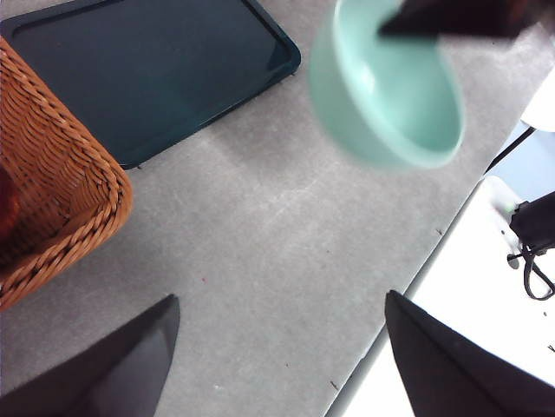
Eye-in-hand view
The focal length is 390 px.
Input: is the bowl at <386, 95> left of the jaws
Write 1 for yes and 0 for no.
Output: 0
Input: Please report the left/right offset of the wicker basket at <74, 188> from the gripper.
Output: The left/right gap between the gripper fingers and the wicker basket at <74, 188> measures 14.7 centimetres to the left.
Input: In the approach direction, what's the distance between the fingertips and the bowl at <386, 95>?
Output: Along the tool axis, the bowl at <386, 95> sits beyond the tool tip by 23.6 centimetres.
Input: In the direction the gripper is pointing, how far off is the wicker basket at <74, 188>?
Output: The fingertips would draw even with the wicker basket at <74, 188> after a forward move of 15.8 centimetres.
